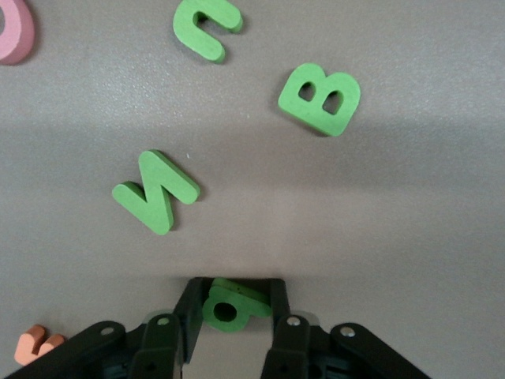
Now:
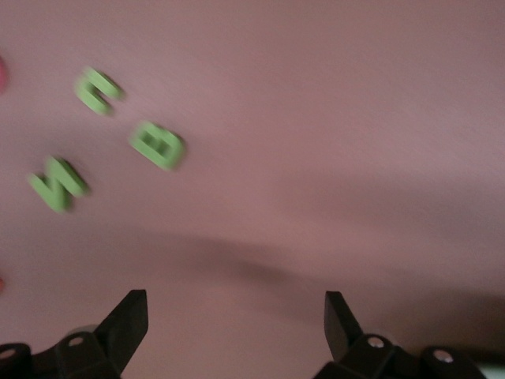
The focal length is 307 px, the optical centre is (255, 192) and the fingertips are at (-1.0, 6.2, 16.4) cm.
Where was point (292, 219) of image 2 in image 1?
out of view
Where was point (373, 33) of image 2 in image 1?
out of view
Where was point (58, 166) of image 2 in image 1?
[156, 162]
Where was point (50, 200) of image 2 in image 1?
[146, 217]
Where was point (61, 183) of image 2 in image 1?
[164, 187]
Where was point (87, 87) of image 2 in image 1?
[192, 17]
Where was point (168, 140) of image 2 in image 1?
[342, 88]
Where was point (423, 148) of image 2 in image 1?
out of view
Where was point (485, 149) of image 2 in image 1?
out of view
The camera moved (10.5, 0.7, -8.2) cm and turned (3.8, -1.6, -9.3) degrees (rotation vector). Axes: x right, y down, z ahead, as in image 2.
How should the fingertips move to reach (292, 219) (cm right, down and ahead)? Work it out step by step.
Same point in image 1: out of view, so can't triangulate
Estimated depth ~ 21.8 cm
Right of the camera = (x - centre x) * depth / focal length = (292 - 255) * 21.8 / 307 = 2.6 cm
Down from the camera = (y - centre y) * depth / focal length = (219 - 192) * 21.8 / 307 = 1.9 cm
From the fingertips = (right, down, depth) - fingertips = (2.6, 1.9, 21.8) - (-1.0, 6.2, 16.4) = (3.6, -4.3, 5.4) cm
Between the fingers? no
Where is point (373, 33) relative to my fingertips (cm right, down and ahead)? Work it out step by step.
Same point in image 1: out of view, so can't triangulate
Estimated depth ~ 19.5 cm
Right of the camera = (x - centre x) * depth / focal length = (373 - 255) * 19.5 / 307 = 7.5 cm
Down from the camera = (y - centre y) * depth / focal length = (33 - 192) * 19.5 / 307 = -10.1 cm
From the fingertips = (right, down, depth) - fingertips = (7.5, -10.1, 19.5) - (-1.0, 6.2, 16.4) = (8.5, -16.3, 3.1) cm
Between the fingers? no
